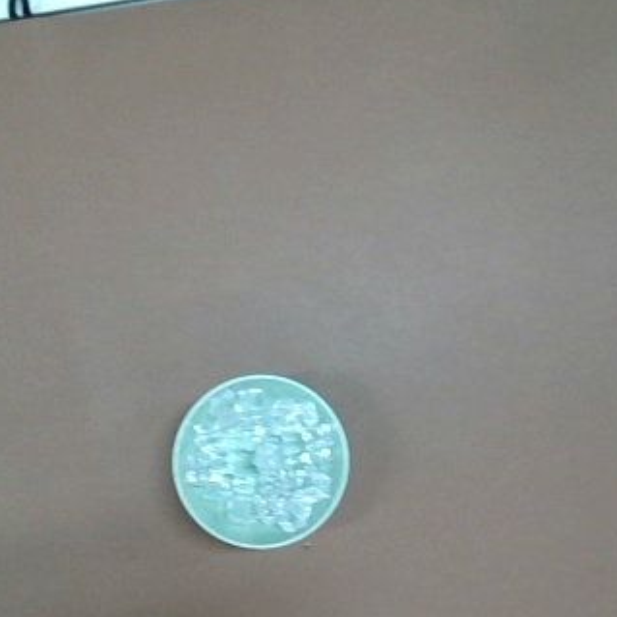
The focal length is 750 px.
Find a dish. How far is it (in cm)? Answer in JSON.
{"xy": [184, 478], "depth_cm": 58.5}
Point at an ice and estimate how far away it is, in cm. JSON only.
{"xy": [262, 459], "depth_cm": 60.4}
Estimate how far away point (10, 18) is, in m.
0.615
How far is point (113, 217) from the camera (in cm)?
62.1
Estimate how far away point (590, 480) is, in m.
0.663
